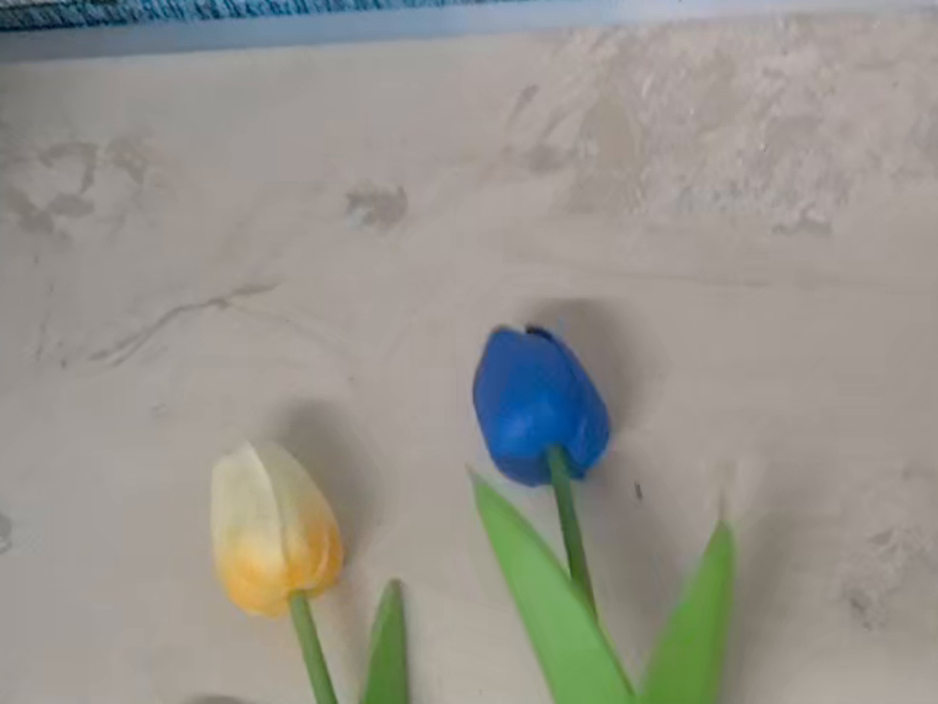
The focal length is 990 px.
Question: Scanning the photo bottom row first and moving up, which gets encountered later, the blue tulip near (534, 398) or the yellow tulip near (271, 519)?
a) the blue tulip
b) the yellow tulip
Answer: a

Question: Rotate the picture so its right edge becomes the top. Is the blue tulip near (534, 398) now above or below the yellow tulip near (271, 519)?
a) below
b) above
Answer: b

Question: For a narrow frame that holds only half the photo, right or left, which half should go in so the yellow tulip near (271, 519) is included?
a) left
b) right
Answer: a

